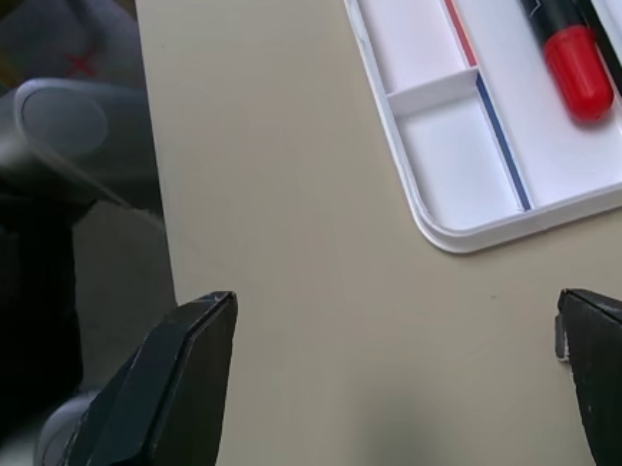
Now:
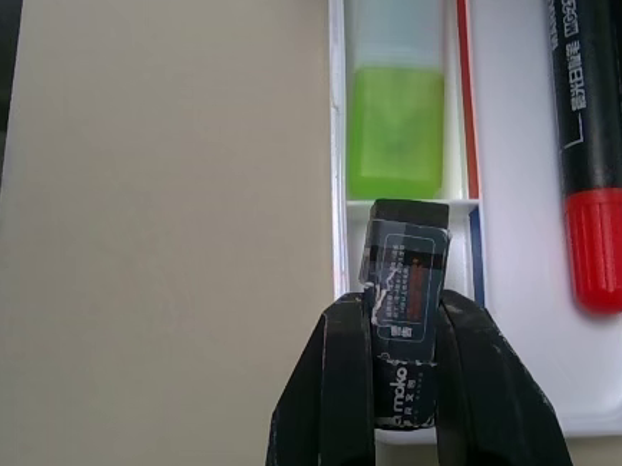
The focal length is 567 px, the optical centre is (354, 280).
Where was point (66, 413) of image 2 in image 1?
[237, 295]
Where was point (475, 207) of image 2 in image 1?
[476, 73]
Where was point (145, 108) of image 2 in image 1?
[236, 92]
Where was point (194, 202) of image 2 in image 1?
[284, 139]
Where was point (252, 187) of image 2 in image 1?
[321, 117]
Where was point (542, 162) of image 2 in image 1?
[518, 33]
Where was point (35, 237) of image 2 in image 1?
[187, 193]
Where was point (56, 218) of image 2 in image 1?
[198, 177]
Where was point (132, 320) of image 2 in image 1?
[264, 225]
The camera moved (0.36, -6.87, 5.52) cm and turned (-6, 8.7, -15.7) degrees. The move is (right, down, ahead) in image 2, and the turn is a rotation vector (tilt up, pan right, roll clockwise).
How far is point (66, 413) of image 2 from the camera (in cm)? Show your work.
In image 1: (237, 295)
Lens distortion: small
Corrected for the turn = (237, 295) rotated by (6, -8.7, 15.7) degrees = (152, 189)
Disparity in y = 189 - 413 = -224 px
Pixels from centre = 189 - 280 = -91 px
Depth = (focal length × move down - pixels from centre × move ahead) / disparity = (567 × (-6.87) - (-91) × 5.52) / (-224) = (-3895.29 - (-502.32)) / (-224) = -3392.97 / (-224) = 15.1 cm
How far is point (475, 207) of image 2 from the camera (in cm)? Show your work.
In image 1: (476, 73)
Lens distortion: small
Corrected for the turn = (476, 73) rotated by (6, -8.7, 15.7) degrees = (452, 41)
Disparity in y = 41 - 207 = -166 px
Pixels from centre = 41 - 280 = -239 px
Depth = (focal length × move down - pixels from centre × move ahead) / disparity = (567 × (-6.87) - (-239) × 5.52) / (-166) = (-3895.29 - (-1319.28)) / (-166) = -2576.01 / (-166) = 15.5 cm
